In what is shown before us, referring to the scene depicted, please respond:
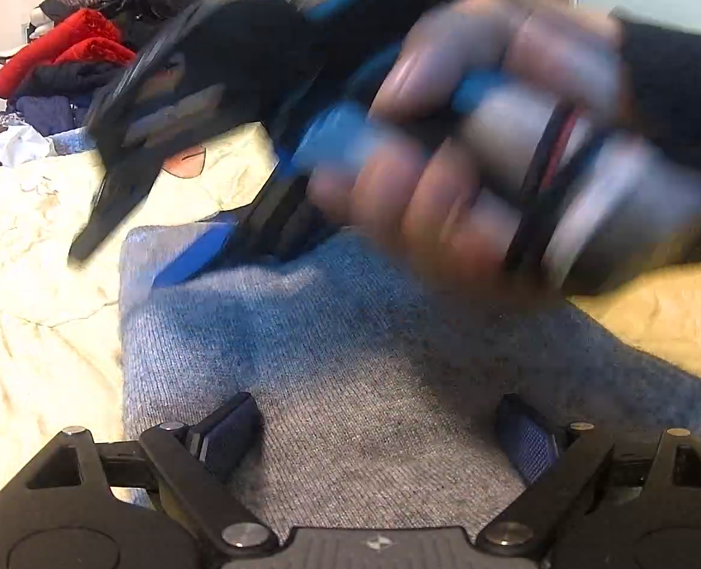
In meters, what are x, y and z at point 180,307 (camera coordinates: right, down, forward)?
(-0.071, 0.009, 0.177)

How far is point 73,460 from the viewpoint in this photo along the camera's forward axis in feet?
0.27

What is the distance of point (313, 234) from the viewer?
0.664ft

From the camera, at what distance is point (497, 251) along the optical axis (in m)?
0.10

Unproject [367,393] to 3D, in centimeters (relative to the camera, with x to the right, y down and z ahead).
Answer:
(0.5, 3.6, 14.4)

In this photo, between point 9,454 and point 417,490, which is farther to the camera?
point 9,454

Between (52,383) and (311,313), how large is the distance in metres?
0.14

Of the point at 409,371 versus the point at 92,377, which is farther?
the point at 92,377

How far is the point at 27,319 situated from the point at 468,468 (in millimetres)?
258

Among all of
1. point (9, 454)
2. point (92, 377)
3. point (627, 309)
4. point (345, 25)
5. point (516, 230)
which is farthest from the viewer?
point (627, 309)

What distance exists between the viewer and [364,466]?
12.4 centimetres

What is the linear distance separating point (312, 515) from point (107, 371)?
0.14 metres

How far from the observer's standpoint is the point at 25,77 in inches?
46.59

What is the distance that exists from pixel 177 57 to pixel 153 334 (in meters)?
0.10

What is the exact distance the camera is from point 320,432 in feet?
0.44

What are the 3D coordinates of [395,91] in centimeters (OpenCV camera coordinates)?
(1.1, -4.9, 10.6)

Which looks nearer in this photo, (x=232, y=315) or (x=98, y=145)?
(x=98, y=145)

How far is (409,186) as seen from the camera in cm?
11.1

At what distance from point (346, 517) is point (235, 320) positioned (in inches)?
3.53

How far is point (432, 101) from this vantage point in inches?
4.11

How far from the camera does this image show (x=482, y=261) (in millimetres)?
104

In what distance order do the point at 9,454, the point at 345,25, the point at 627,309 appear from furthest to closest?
the point at 627,309
the point at 9,454
the point at 345,25

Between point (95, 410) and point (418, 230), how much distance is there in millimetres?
157
